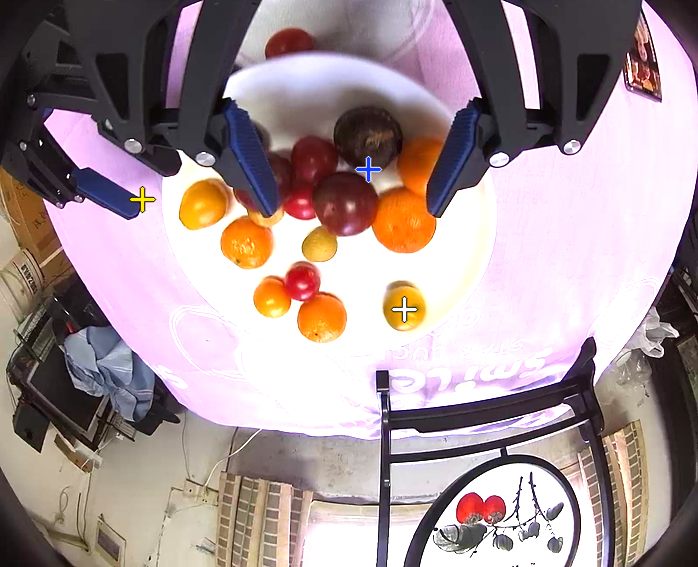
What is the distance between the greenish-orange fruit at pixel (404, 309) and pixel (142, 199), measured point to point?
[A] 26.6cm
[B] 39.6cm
A
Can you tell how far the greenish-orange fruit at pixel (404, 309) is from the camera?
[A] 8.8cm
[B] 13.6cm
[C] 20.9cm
C
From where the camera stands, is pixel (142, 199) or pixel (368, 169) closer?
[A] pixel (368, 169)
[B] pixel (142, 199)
A
